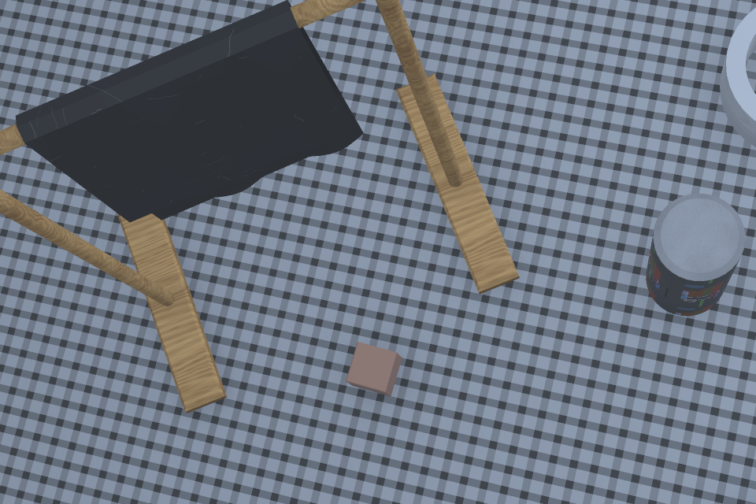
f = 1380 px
1. distance camera the cube at [374, 368]
Answer in mm. Number only.
929
2. Does the spot at pixel [226, 272] or the can at [694, 253] sit farther from the camera?
spot at pixel [226, 272]
3. depth from camera for the spot at pixel [70, 122]
Answer in mm. Number only.
630
4. Now find how far the spot at pixel [226, 272] is from the cube at [374, 368]. Answer in mm. Number only.
138
5. Give the depth of the spot at pixel [313, 324] relative to the camera. Answer in mm. Number only.
971
6. Depth of the spot at pixel [306, 153] from the viewer (mm)? Number only.
842
